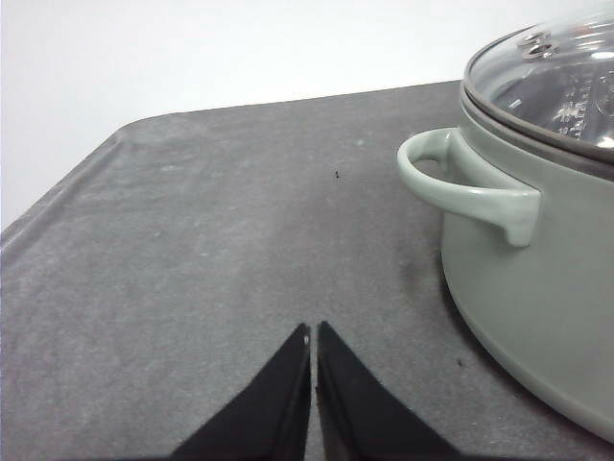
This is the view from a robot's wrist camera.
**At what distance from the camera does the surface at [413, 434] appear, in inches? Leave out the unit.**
2.9

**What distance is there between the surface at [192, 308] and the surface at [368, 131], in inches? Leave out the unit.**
13.8

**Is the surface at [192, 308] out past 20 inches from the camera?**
No

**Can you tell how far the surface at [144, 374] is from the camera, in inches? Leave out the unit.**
10.8

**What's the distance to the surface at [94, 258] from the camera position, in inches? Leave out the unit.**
15.4

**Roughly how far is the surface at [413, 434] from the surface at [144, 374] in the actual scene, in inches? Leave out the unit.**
9.6

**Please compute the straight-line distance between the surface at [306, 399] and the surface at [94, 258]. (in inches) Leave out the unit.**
13.8

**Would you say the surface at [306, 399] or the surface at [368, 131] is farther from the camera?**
surface at [368, 131]

